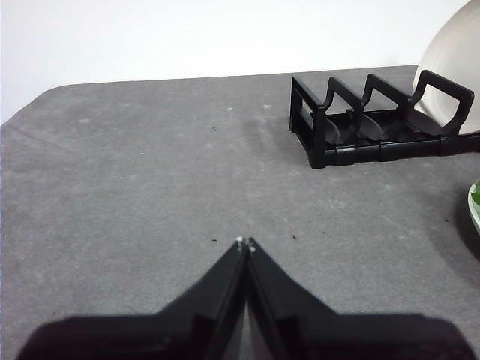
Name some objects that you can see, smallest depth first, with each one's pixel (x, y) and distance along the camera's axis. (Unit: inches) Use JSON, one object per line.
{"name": "black dish rack", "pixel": [357, 135], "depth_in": 17.3}
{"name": "white plate", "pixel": [454, 53], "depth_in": 18.9}

